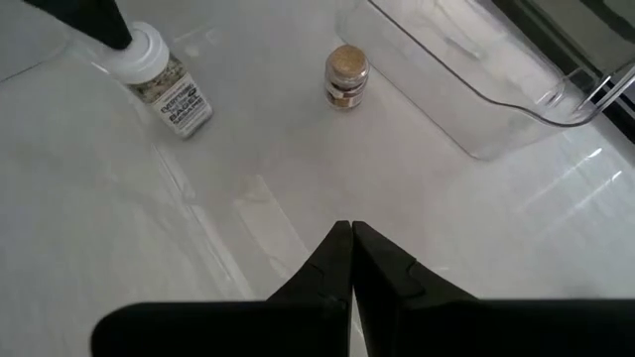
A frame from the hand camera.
> Moving the white-lidded jar at column 144, row 65 away from the photo's centre by pulling: which side is the puller on, left or right? Format: JSON
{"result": "left"}
> If the white-lidded jar at column 144, row 65 swapped spots with whatever lies at the centre of the frame, would the centre item head right or left? Format: JSON
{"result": "left"}
